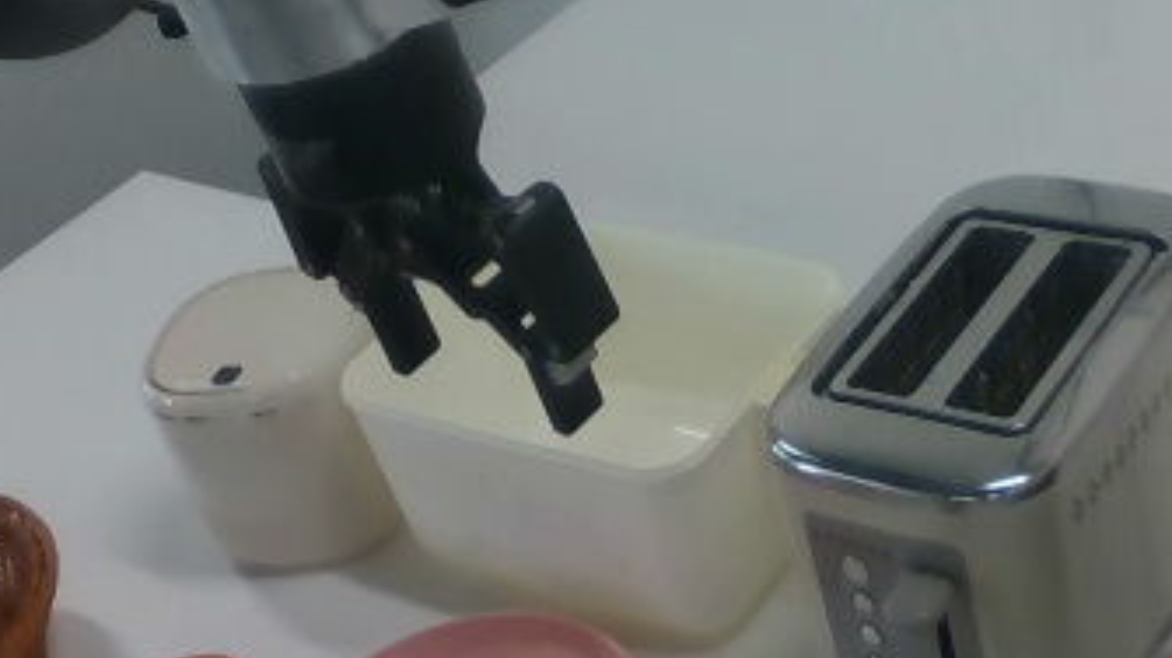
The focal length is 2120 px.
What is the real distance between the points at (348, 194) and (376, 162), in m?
0.016
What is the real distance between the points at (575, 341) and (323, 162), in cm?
10.4
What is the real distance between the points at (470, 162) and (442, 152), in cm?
1.3
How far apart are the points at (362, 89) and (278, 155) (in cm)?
4.9
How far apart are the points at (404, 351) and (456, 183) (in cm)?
12.8
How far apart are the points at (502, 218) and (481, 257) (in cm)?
4.3
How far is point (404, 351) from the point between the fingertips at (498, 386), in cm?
4.5
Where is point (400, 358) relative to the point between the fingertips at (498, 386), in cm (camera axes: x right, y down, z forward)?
-4.0, -1.0, 1.9
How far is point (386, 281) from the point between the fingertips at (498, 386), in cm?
5.9
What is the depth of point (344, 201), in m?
0.712
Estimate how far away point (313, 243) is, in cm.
80.4
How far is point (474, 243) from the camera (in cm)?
72.7
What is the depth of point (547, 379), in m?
0.754
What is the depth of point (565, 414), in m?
0.764
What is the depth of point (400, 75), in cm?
69.1
